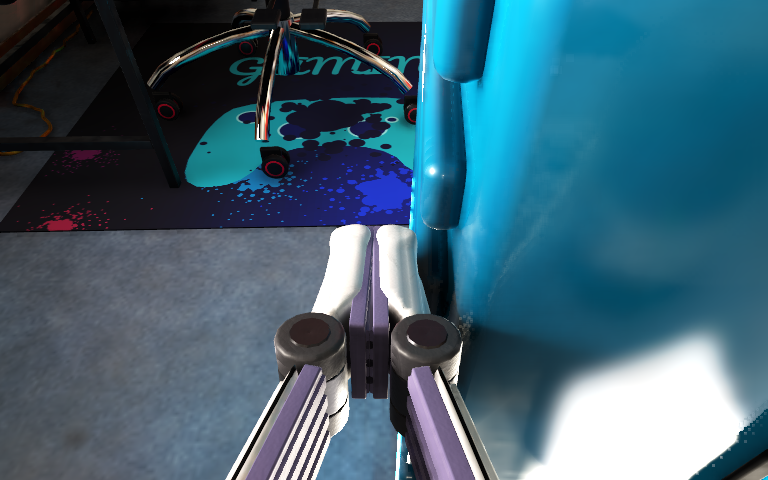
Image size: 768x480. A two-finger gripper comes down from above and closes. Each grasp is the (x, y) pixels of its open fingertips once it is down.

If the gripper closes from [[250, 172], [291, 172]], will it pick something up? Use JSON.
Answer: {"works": false, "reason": "misses"}

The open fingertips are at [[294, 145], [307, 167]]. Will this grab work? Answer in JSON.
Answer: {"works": false, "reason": "misses"}

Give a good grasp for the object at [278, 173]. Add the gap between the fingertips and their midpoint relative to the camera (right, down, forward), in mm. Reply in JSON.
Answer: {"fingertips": [[255, 159], [294, 160]], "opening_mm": 84, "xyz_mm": [-228, -168, 1007]}

